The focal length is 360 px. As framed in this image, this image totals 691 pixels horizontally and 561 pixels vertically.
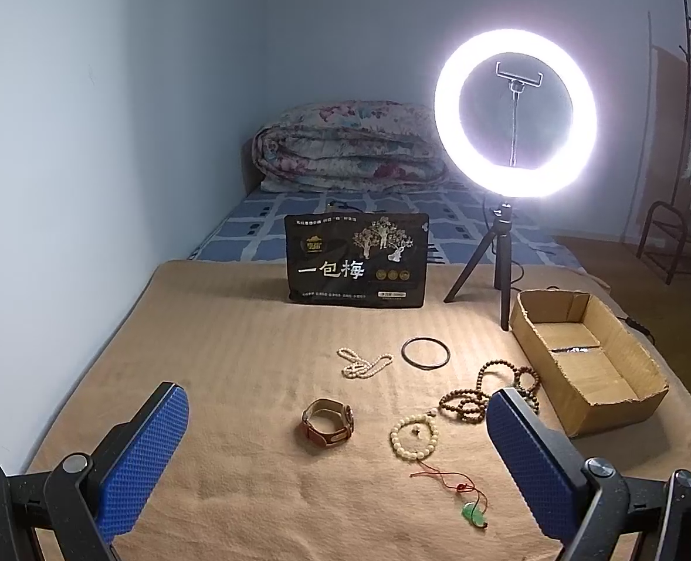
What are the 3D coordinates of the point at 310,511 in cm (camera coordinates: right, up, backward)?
(-3.4, -23.5, -31.3)

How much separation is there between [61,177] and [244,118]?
915 mm

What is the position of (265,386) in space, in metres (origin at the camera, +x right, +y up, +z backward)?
(-0.107, -0.141, -0.462)

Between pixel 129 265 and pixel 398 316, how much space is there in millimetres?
503

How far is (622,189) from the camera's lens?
5.608 feet

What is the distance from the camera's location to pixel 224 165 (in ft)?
3.407

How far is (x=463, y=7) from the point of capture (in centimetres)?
126.0

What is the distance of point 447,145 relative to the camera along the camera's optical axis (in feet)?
1.658

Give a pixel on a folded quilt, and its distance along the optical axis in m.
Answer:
[351,150], 1.241 m

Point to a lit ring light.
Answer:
(516,114)

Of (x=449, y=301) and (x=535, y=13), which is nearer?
(x=449, y=301)

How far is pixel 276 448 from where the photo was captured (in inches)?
14.87

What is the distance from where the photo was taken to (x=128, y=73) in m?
0.492

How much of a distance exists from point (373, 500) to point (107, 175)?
24.36 inches

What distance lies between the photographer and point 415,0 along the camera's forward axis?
1248 millimetres

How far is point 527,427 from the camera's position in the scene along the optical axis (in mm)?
83

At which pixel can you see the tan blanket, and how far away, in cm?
[245,502], 31.2 cm

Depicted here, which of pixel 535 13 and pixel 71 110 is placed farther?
pixel 535 13

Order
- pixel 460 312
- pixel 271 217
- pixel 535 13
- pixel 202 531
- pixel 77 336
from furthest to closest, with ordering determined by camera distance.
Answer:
pixel 535 13, pixel 271 217, pixel 460 312, pixel 77 336, pixel 202 531

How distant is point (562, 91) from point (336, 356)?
532mm
